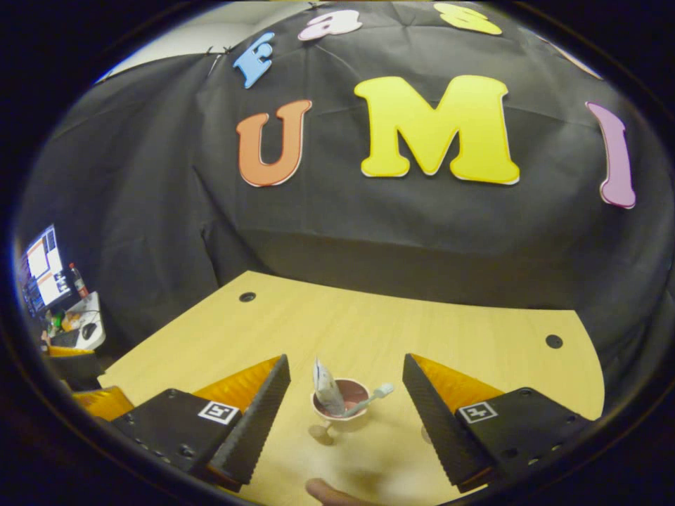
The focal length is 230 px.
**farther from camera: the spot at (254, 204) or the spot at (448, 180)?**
the spot at (254, 204)

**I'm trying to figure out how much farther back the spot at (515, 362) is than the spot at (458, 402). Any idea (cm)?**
21.8 centimeters

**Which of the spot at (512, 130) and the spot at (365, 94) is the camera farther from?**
the spot at (365, 94)

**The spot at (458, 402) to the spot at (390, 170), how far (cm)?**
53.0 centimeters

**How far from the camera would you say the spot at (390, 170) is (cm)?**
49.8 centimeters

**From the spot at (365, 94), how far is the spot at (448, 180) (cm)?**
33.1 centimeters

